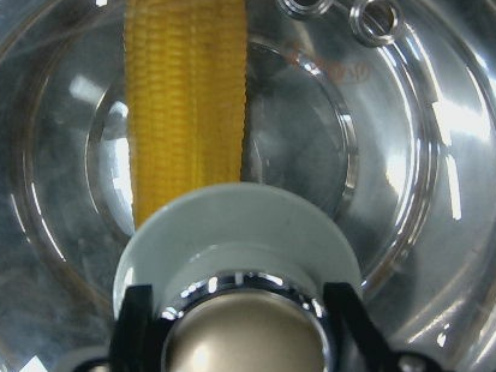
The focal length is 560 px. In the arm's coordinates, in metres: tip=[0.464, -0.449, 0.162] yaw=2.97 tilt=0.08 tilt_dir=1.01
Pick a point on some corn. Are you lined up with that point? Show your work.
Corn: pixel (183, 99)
Going straight down, the gripper lands at: (238, 314)
Gap right in the picture ≈ -0.019 m
Gap up in the picture ≈ 0.052 m
Picture right, in the arm's axes = (cos(yaw), sin(yaw)) = (cos(2.97), sin(2.97)) = (-0.985, 0.171)
Picture up, in the arm's axes = (-sin(yaw), cos(yaw)) = (-0.171, -0.985)
Move = gap right × picture right + gap up × picture up = -0.019 × (-0.985, 0.171) + 0.052 × (-0.171, -0.985) = (0.010, -0.054) m
Goal = tip + move = (0.464, -0.449) + (0.010, -0.054) = (0.474, -0.503) m
Length of the move = √(0.010² + (-0.054)²) = 0.055 m
Lined up (within 0.02 m)? 0.055 ≥ 0.02, so no
